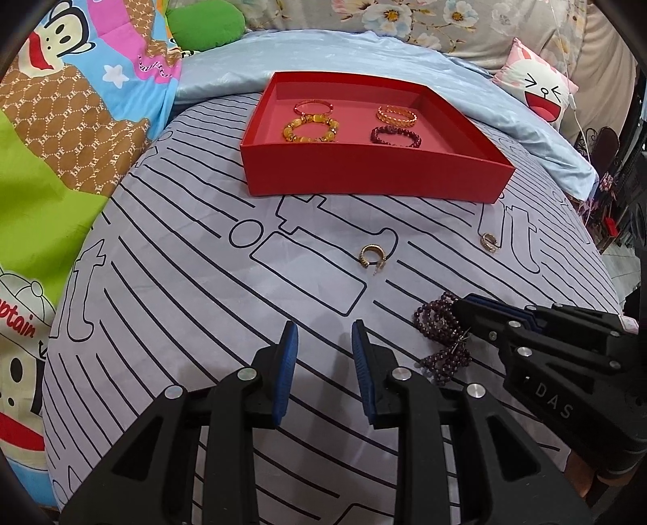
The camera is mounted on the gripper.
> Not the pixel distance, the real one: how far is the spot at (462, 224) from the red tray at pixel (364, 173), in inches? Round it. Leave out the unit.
4
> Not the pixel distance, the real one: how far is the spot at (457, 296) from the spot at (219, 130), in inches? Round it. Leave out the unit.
12
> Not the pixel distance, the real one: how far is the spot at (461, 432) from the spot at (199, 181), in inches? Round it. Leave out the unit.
10
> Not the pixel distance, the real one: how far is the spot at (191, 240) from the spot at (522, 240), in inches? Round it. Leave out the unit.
12
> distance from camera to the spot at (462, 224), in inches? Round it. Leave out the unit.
8
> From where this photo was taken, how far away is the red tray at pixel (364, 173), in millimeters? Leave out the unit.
181
